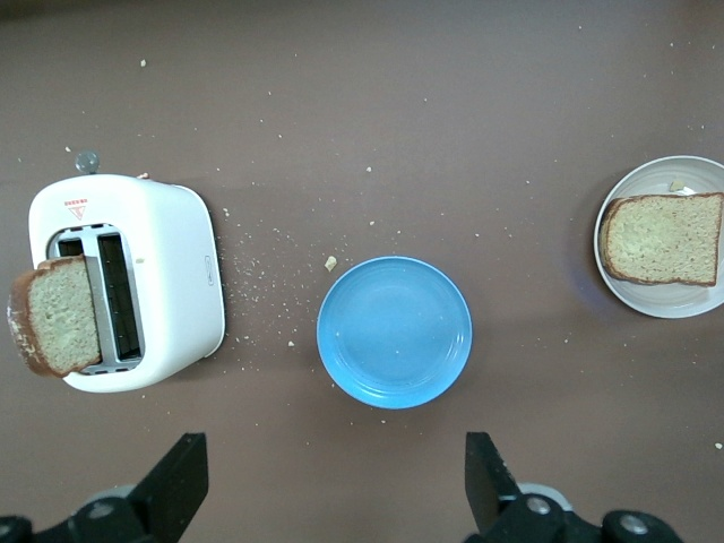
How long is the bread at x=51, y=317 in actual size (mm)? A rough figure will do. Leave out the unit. 105
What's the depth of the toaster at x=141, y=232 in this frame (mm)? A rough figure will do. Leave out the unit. 427
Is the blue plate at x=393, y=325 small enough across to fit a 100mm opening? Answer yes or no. No
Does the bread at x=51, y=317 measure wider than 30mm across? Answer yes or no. Yes
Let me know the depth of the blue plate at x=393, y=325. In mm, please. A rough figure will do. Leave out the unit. 576
